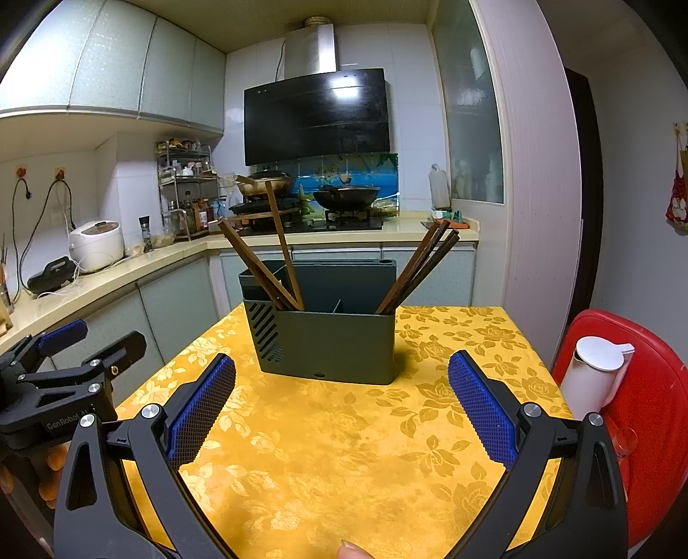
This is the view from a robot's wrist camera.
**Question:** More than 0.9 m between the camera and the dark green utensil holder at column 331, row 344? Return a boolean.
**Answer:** False

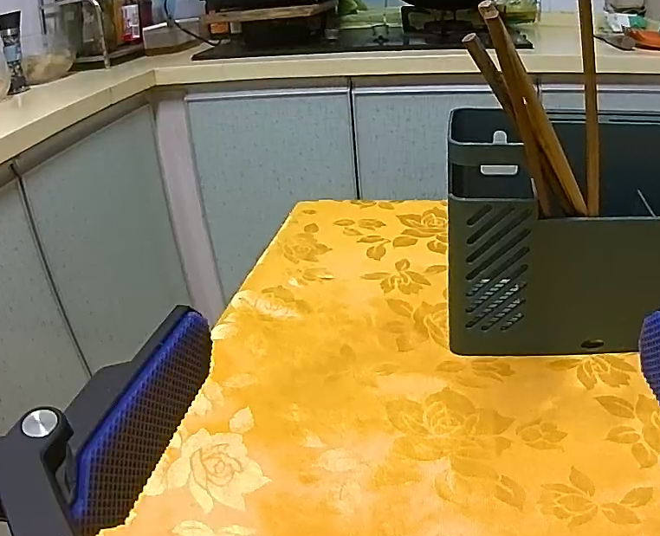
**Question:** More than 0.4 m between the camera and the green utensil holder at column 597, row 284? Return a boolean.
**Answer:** False

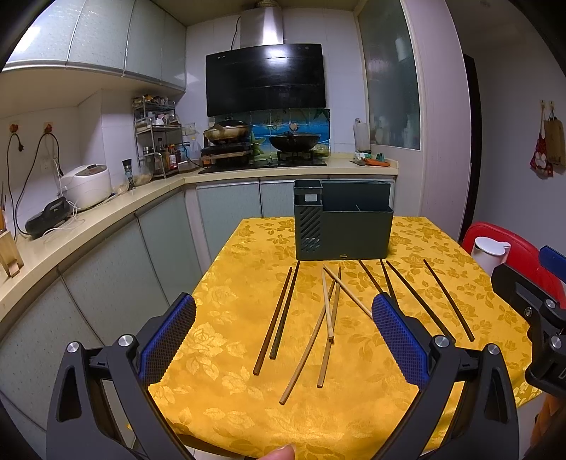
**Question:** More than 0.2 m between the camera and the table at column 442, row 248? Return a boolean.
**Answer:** True

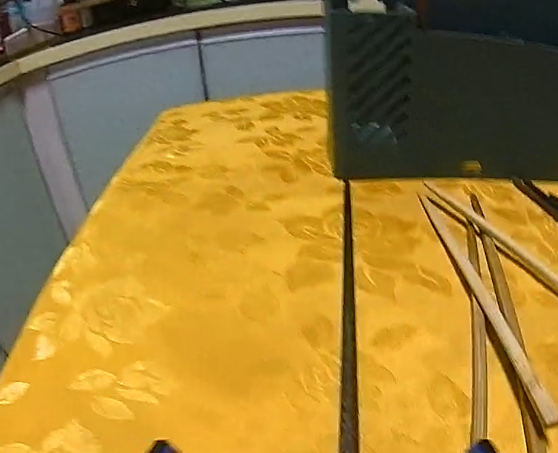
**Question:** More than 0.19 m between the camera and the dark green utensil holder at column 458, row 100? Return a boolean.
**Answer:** True

